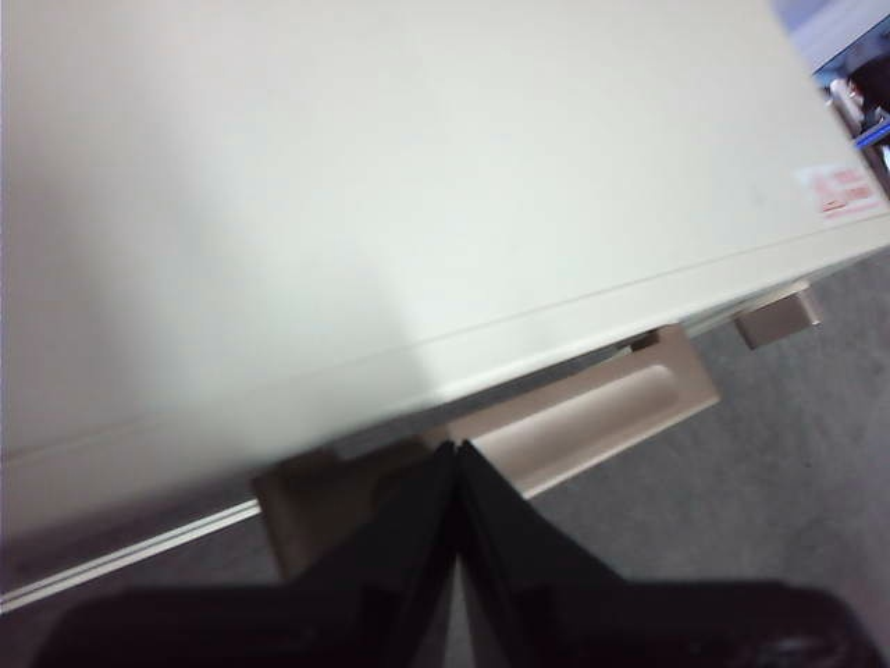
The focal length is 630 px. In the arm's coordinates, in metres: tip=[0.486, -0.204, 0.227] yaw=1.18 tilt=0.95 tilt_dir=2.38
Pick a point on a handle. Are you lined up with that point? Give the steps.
Handle: at (584, 409)
Where the gripper would land if lowered vertically: (447, 493)
Gap right in the picture ≈ 0.044 m
Gap up in the picture ≈ 0.030 m
Picture right, in the arm's axes = (cos(yaw), sin(yaw)) = (cos(1.18), sin(1.18)) = (0.381, 0.925)
Picture up, in the arm's axes = (-sin(yaw), cos(yaw)) = (-0.925, 0.381)
Move = gap right × picture right + gap up × picture up = 0.044 × (0.381, 0.925) + 0.030 × (-0.925, 0.381) = (-0.011, 0.052) m
New position = tip + move = (0.486, -0.204) + (-0.011, 0.052) = (0.475, -0.152) m
Length of the move = √((-0.011)² + 0.052²) = 0.053 m
Lined up (within 0.02 m)? 0.053 ≥ 0.02, so no
